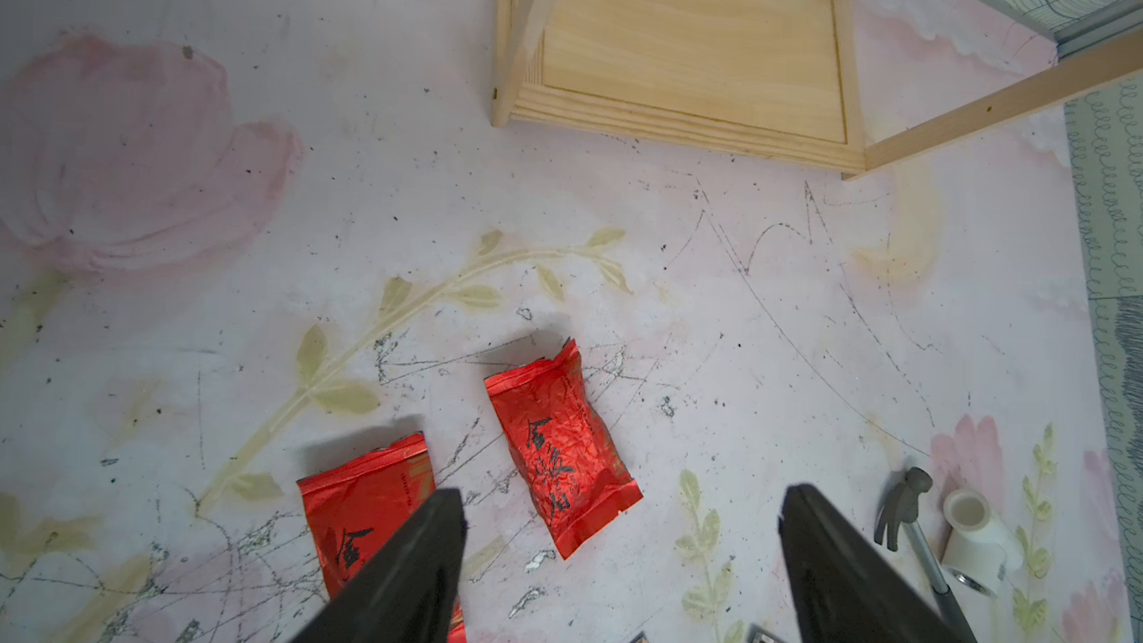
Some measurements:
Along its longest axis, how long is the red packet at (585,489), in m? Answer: 0.093 m.
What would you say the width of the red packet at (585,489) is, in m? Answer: 0.050 m.
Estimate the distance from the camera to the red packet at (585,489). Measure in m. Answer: 0.243 m.
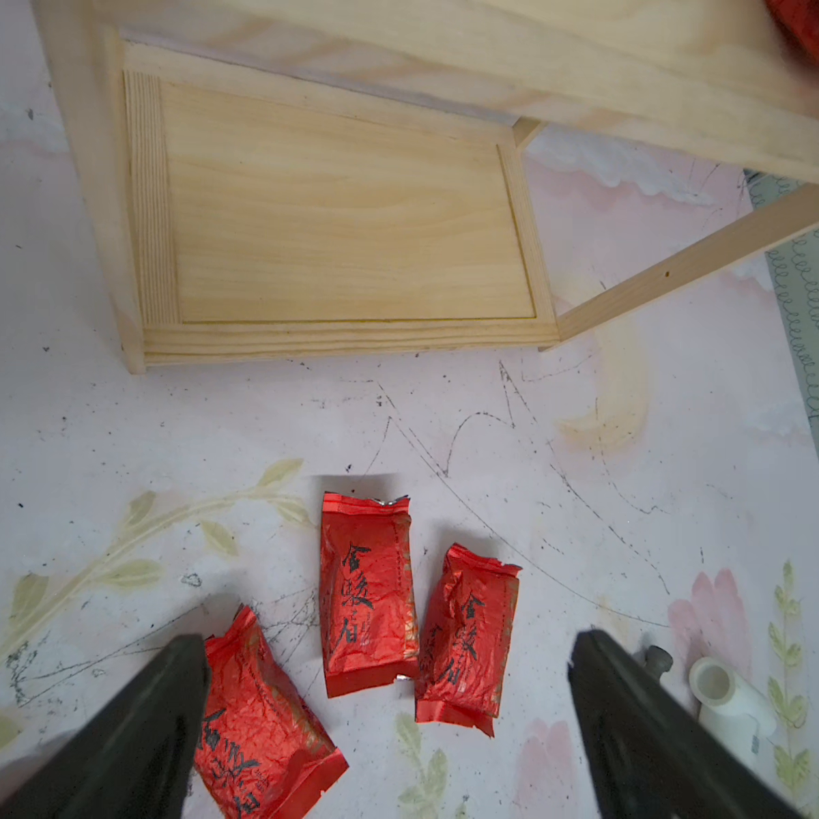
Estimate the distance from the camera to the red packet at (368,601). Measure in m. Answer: 0.254 m.
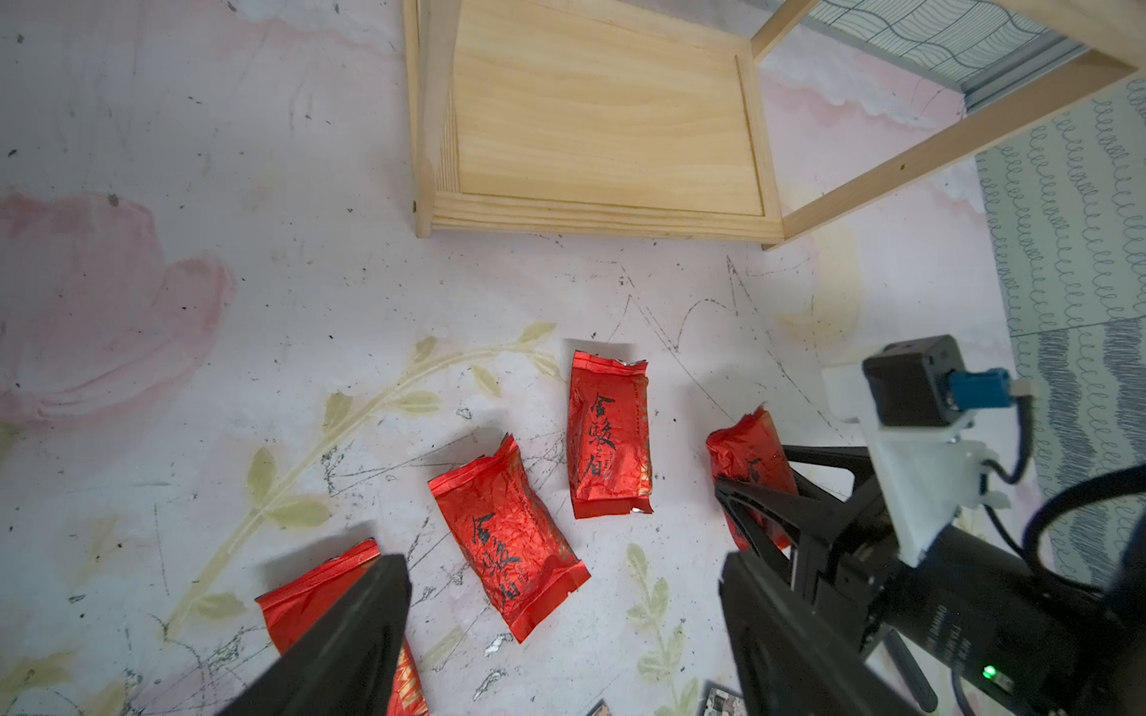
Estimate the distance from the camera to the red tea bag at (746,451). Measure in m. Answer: 0.269 m.
